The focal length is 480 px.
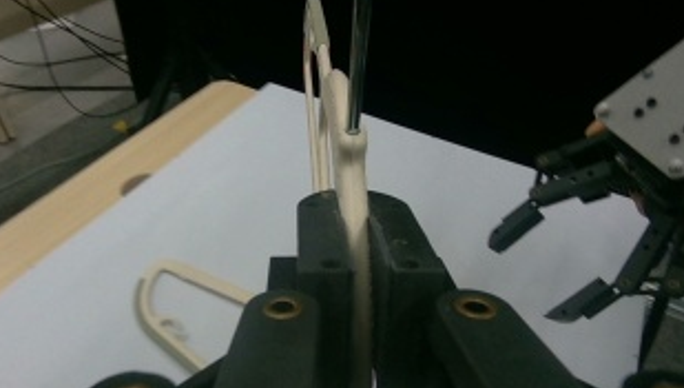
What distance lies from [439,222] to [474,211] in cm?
4.4

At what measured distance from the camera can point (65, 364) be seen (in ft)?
1.18

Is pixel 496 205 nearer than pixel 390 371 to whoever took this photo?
No

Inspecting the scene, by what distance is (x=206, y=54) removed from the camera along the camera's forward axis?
1.38m

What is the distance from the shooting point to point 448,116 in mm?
1084

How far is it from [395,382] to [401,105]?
3.542 ft

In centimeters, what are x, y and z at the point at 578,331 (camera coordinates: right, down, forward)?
(20.1, 11.7, 42.0)

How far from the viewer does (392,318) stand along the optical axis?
0.08 metres

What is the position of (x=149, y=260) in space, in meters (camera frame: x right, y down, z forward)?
(-0.181, 0.062, 0.439)

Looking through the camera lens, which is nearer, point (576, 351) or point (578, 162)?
point (578, 162)

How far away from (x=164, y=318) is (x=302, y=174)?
21.8 centimetres

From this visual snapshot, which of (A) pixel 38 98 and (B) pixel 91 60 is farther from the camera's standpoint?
(B) pixel 91 60

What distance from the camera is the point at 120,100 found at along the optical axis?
65.43 inches

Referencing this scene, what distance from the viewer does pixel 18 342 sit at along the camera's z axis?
14.59 inches

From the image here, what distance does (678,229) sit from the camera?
278 mm

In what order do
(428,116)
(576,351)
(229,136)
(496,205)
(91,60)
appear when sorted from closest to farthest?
(576,351) < (496,205) < (229,136) < (428,116) < (91,60)

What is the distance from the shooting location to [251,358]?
59 millimetres

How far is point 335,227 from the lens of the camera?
0.303ft

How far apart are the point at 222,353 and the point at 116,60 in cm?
177.3

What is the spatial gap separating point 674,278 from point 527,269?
0.650ft

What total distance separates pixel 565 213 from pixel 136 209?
45.0cm

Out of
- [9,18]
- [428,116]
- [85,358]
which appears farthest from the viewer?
[9,18]

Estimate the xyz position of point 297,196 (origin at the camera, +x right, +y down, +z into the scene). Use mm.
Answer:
(-48, 2, 514)
